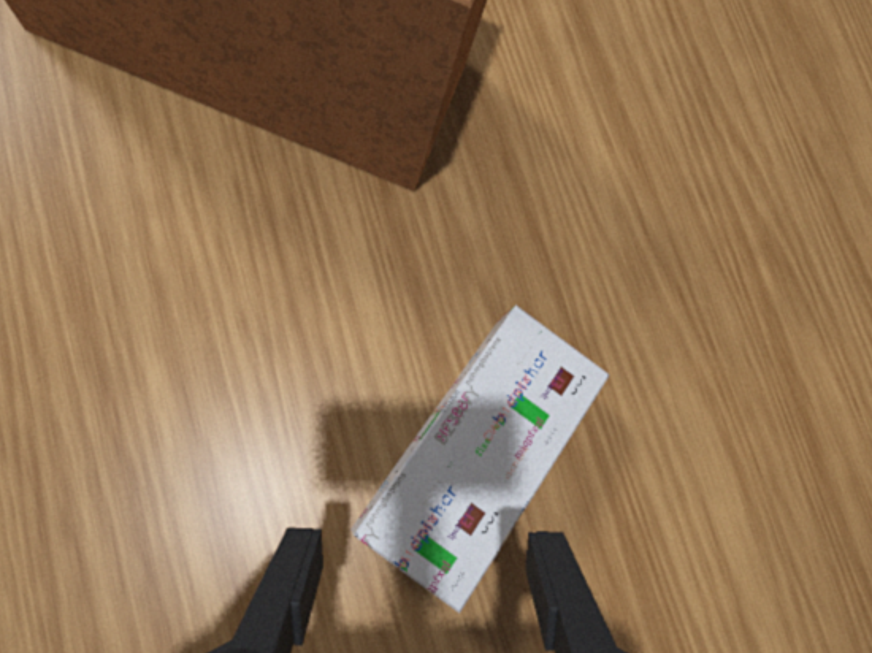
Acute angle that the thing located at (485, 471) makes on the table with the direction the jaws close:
55°
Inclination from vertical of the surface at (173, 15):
0°
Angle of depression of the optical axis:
72°
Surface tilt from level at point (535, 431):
0°
